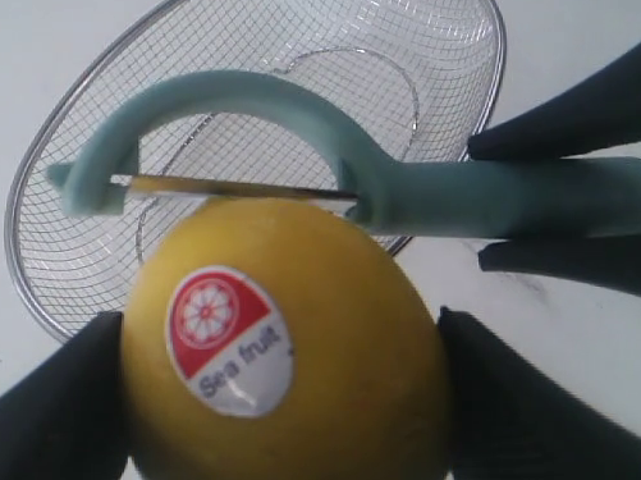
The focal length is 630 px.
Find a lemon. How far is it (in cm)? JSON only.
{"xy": [278, 356], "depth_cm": 9.3}
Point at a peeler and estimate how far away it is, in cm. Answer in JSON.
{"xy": [507, 196], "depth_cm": 13.2}
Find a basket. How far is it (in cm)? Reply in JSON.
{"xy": [481, 10], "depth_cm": 36.8}
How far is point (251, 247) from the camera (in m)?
0.100
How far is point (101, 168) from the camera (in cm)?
12.4
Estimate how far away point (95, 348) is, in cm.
10.3
